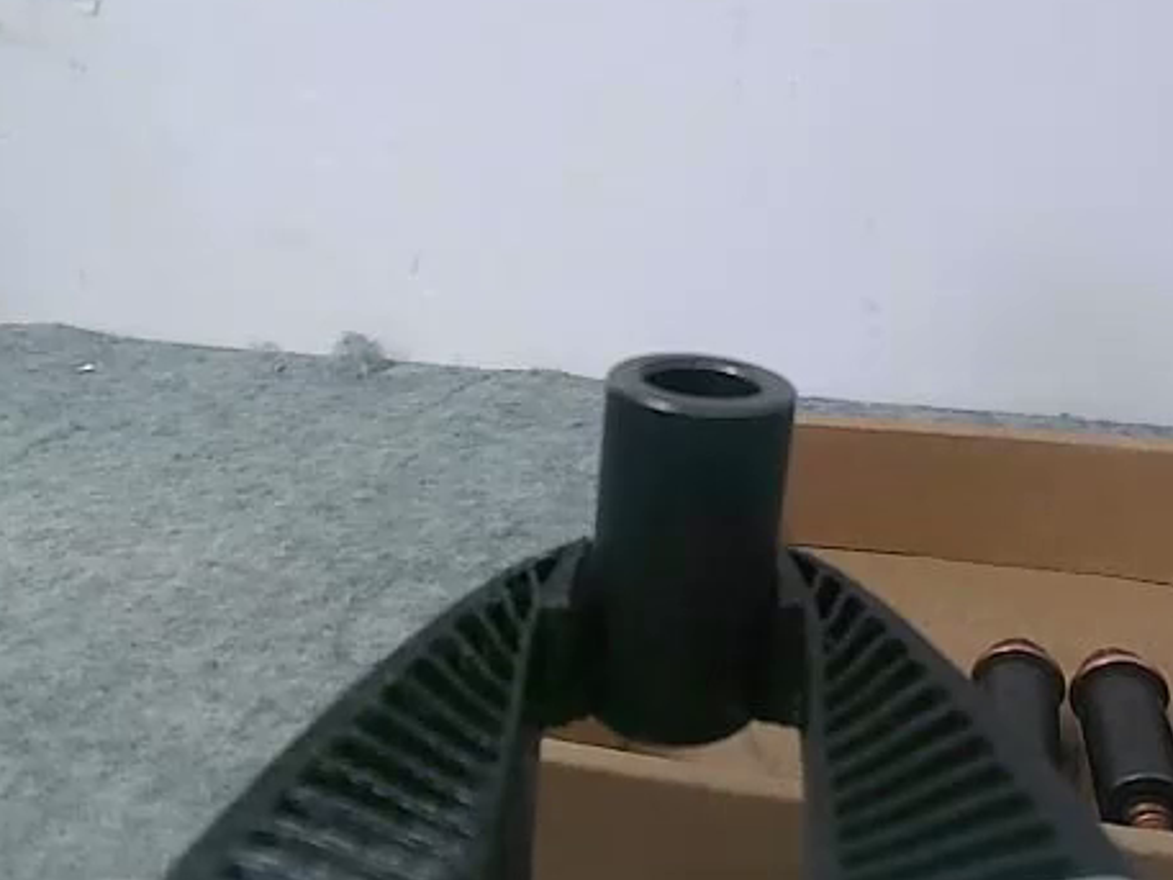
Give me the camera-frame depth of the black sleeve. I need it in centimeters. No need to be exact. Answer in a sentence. The black sleeve is at a depth of 11 cm.
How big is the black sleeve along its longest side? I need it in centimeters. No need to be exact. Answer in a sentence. Along its longest axis, the black sleeve measures 4 cm.
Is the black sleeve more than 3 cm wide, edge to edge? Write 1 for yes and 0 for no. 0
